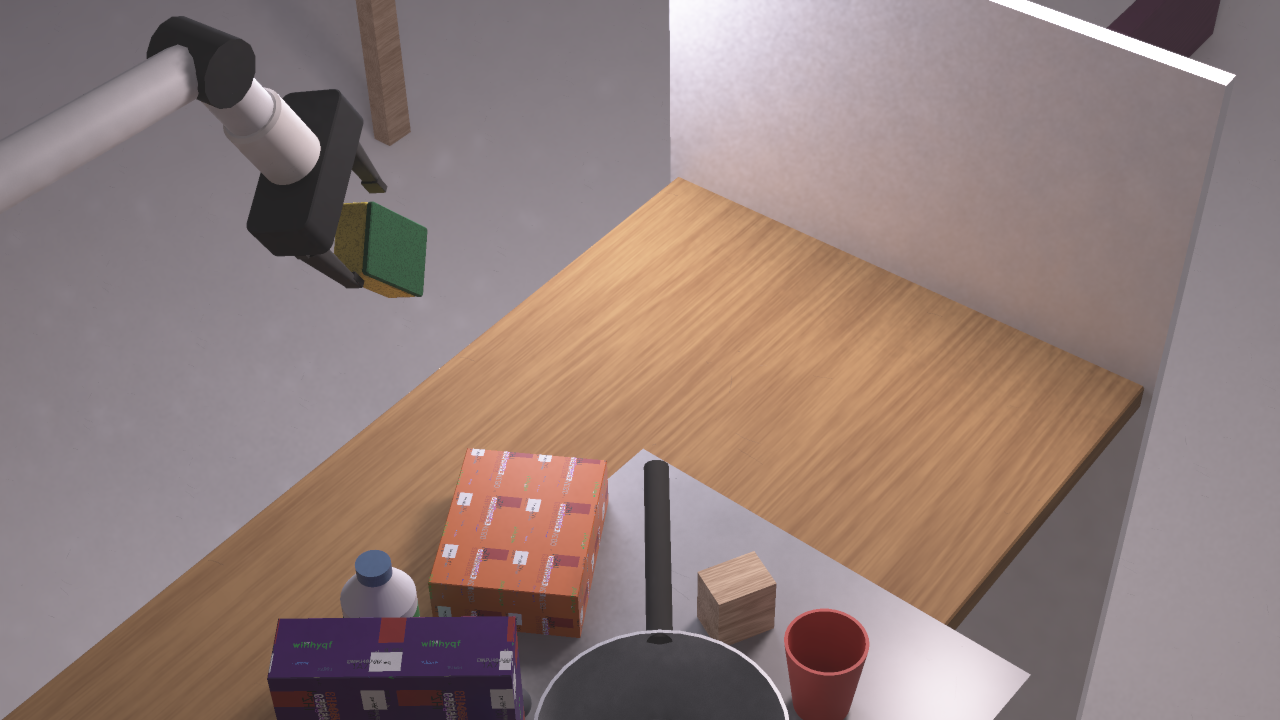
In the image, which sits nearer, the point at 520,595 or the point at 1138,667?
the point at 520,595

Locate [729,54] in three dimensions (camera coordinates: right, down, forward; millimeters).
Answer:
(96, -327, 1984)

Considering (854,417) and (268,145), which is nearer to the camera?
(268,145)

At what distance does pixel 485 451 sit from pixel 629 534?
0.512 ft

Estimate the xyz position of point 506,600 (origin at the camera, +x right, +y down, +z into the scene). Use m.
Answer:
(-0.117, 0.211, 1.624)

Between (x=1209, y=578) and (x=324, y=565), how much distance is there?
1.595 meters

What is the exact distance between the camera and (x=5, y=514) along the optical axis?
2941 mm

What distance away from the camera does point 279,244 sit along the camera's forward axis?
1.500 metres

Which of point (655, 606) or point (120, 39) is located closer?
point (655, 606)

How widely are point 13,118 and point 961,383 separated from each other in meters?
2.507

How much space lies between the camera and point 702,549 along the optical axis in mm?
1721

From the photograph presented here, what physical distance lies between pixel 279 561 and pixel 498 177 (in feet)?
6.353

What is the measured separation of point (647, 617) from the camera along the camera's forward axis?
151.8 centimetres

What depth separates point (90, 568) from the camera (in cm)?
285.4

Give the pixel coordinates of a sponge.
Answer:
(382, 249)

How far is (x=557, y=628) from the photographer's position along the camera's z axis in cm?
164.0

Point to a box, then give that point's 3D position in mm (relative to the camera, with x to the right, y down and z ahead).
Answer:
(521, 540), at (-106, 161, 1657)

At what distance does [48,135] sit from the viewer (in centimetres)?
126.3

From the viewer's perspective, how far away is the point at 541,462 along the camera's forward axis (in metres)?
1.728
